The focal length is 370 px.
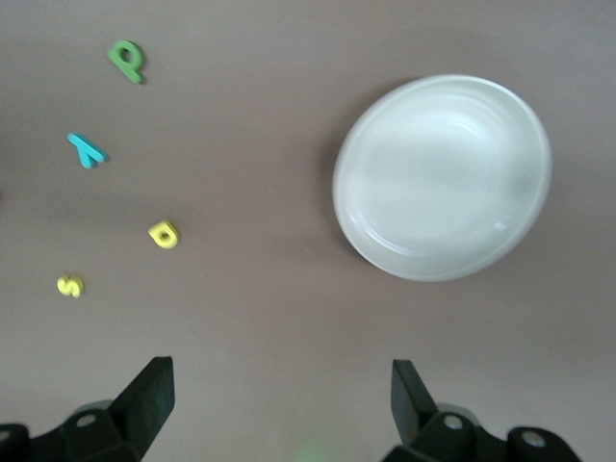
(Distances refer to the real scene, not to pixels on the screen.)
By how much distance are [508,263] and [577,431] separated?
29.7cm

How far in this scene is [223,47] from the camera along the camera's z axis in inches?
12.77

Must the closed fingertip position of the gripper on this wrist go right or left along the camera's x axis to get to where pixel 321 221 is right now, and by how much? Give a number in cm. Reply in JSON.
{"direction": "right", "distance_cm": 2.3}

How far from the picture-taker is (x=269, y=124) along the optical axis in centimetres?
35.1

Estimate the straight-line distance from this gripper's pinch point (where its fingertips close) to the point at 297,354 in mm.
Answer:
312

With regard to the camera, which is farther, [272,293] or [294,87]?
[272,293]

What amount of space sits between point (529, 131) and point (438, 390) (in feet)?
1.091

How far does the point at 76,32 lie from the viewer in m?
0.321

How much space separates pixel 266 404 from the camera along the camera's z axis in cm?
49.7

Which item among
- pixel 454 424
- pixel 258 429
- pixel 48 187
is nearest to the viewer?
pixel 454 424

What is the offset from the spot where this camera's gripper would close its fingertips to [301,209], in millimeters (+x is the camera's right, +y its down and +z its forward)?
(2, -84, 222)

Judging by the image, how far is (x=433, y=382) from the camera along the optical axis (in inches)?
18.71

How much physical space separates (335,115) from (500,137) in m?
0.154

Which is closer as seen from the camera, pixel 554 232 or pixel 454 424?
pixel 454 424

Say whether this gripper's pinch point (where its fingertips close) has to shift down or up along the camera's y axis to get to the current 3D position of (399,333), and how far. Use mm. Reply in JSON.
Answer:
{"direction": "down", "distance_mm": 61}

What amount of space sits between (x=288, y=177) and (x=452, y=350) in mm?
292

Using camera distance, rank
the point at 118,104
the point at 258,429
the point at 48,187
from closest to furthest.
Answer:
the point at 118,104 < the point at 48,187 < the point at 258,429

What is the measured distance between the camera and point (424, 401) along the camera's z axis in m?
0.116

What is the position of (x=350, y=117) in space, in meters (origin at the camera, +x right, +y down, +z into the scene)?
(0.038, -0.107, 0.347)

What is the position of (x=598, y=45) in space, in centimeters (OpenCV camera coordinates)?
(24.8, -16.1, 31.9)

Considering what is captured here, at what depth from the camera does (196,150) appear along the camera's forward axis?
36.2 cm

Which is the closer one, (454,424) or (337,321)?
(454,424)

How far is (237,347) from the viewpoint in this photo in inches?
18.10

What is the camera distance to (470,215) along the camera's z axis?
1.244 feet

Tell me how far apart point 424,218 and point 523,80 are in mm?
152

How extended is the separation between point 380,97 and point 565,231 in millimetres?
243

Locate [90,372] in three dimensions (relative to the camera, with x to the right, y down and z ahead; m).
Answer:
(-0.286, 0.183, 0.481)
